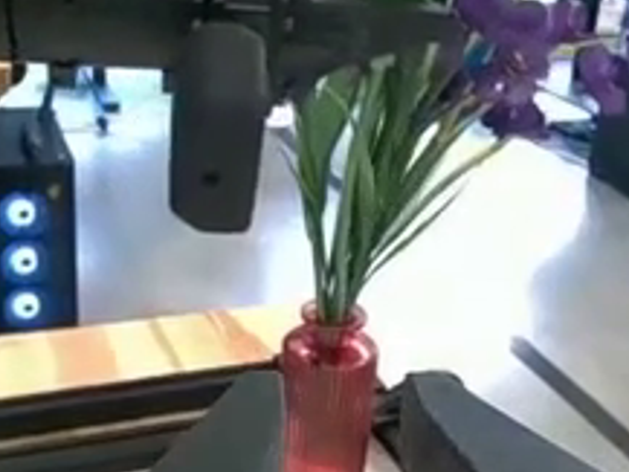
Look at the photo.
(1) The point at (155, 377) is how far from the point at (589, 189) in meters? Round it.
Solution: 3.3 metres
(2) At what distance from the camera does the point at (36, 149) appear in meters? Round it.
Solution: 2.1 metres
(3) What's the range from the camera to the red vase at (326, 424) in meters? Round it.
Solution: 0.5 metres
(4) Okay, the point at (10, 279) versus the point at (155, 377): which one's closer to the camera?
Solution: the point at (155, 377)
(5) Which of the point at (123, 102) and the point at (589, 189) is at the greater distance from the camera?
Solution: the point at (123, 102)
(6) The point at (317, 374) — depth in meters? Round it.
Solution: 0.5 metres
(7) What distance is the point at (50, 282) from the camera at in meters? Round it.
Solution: 2.1 metres
